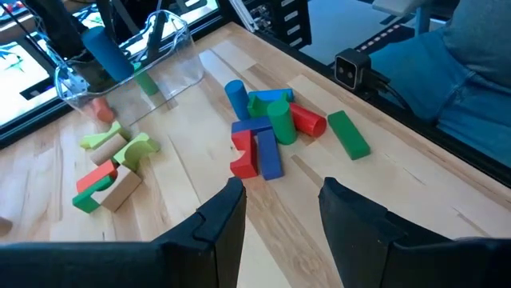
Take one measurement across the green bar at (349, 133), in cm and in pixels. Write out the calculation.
Physical size: about 2.6 cm
Edge pixels: (340, 140), (356, 129)
Size in pixels = sqrt((356 - 340)^2 + (140 - 129)^2) = 19 px
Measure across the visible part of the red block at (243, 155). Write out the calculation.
Physical size: about 6.5 cm
Edge pixels: (243, 131), (243, 178)
Size in pixels = 178 - 131 = 47 px
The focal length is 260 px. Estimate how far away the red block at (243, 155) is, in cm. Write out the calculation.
Depth = focal length * physical size / size in pixels = 260 * 6.5 / 47 = 36.0 cm
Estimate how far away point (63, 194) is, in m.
0.430
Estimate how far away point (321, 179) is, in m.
0.317
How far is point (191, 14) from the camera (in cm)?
69.8
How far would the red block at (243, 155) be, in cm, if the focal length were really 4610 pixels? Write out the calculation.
Depth = focal length * physical size / size in pixels = 4610 * 6.5 / 47 = 637.6 cm
